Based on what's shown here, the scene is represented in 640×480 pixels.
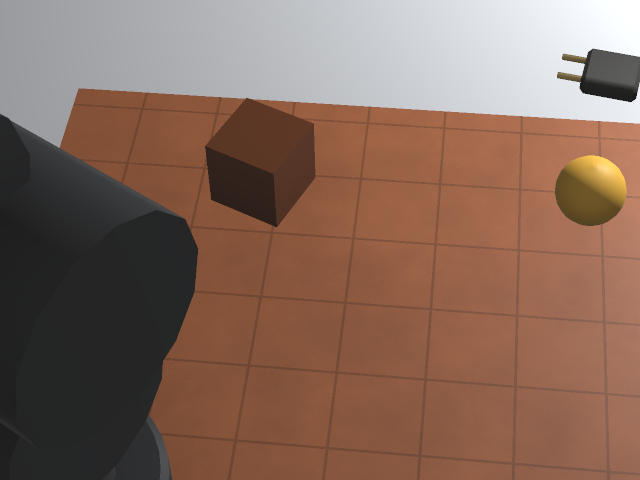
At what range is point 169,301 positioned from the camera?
54.4 centimetres

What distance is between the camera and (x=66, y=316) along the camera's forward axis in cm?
48.7

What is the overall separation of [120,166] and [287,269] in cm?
14.0

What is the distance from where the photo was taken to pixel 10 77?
3.171 feet

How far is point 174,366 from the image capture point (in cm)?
80.2

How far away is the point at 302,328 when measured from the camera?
0.818 metres

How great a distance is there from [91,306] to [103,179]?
0.049 m

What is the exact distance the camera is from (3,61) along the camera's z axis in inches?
38.48

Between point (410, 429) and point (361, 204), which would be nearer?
point (410, 429)

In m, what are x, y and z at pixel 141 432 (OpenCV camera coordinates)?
(-0.093, 0.100, 0.732)

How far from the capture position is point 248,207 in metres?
0.870

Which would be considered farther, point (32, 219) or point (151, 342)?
point (151, 342)

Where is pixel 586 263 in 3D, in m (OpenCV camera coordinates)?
(0.160, 0.014, 0.846)

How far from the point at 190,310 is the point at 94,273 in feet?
1.117

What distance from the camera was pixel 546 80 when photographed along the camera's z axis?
95.5 centimetres

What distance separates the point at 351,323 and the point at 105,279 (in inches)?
13.31

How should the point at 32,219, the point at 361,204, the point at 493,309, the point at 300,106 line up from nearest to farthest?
the point at 32,219 → the point at 493,309 → the point at 361,204 → the point at 300,106

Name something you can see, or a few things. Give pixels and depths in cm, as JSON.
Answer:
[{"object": "charger", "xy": [606, 74], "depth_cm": 93.6}]
